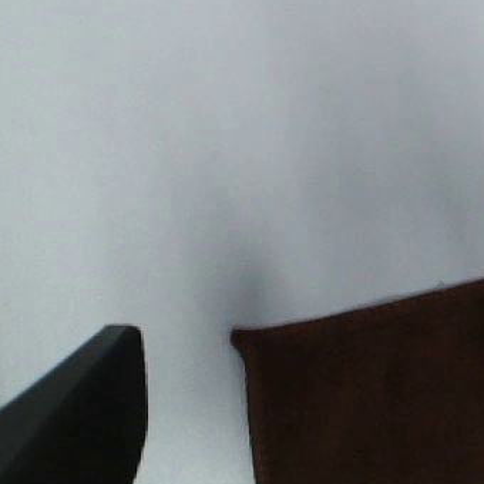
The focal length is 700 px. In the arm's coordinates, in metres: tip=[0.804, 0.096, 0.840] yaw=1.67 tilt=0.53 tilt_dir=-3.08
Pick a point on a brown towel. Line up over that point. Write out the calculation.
Brown towel: at (385, 461)
Going straight down, the gripper lands at: (312, 341)
Offset right in the image ≈ 0.023 m
Offset up in the image ≈ -0.038 m
Image right, in the arm's axes = (cos(yaw), sin(yaw)) = (cos(1.67), sin(1.67)) = (-0.099, 0.995)
Image up, in the arm's axes = (-sin(yaw), cos(yaw)) = (-0.995, -0.099)
Move = offset right × image right + offset up × image up = 0.023 × (-0.099, 0.995) + (-0.038) × (-0.995, -0.099) = (0.036, 0.027) m
New position = tip + move = (0.804, 0.096) + (0.036, 0.027) = (0.840, 0.123) m
Distance to move = √(0.036² + 0.027²) = 0.045 m
Lined up to begin with (within 0.02 m)? 0.045 ≥ 0.02, so no
